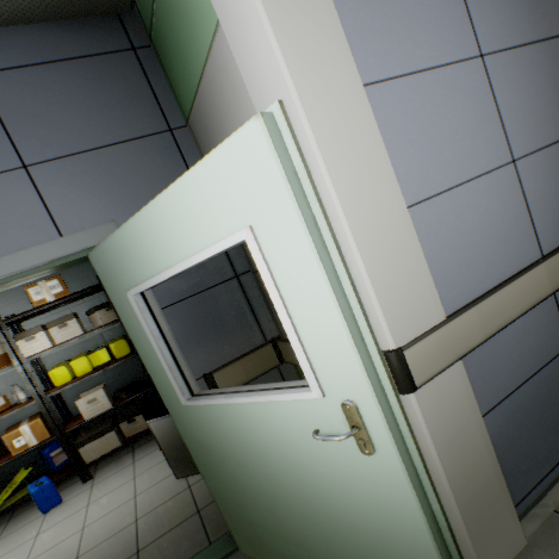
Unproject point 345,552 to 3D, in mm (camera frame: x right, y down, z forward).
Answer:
(300, 1245, 1616)

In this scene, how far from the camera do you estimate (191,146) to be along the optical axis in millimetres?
2527

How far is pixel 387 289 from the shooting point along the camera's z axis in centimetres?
143

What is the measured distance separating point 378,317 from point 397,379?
254 millimetres

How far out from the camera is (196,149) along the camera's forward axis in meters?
2.54

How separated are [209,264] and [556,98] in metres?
2.10

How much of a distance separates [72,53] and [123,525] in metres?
3.58

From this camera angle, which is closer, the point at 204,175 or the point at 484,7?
the point at 204,175

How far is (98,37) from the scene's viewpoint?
240cm

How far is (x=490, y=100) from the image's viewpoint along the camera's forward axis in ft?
5.78

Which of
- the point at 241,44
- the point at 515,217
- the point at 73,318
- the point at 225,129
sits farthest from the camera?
the point at 73,318

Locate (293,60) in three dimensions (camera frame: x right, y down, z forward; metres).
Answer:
(0.05, -0.74, 1.37)

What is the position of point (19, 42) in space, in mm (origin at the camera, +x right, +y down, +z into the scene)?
(-1370, -1246, 2252)

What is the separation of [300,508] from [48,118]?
2437 millimetres

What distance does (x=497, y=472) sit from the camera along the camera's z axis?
5.09 feet

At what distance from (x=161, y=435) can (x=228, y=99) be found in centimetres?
287

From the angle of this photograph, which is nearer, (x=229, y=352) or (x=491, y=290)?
(x=491, y=290)

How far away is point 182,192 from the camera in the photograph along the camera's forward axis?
4.94 ft

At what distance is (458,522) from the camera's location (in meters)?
1.47

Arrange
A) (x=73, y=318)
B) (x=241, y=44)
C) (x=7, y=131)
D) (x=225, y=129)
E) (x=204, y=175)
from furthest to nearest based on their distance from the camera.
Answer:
(x=73, y=318)
(x=7, y=131)
(x=225, y=129)
(x=241, y=44)
(x=204, y=175)

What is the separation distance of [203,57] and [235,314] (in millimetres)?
1401

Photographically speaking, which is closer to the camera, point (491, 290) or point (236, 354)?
point (491, 290)

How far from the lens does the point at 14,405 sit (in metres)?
4.89
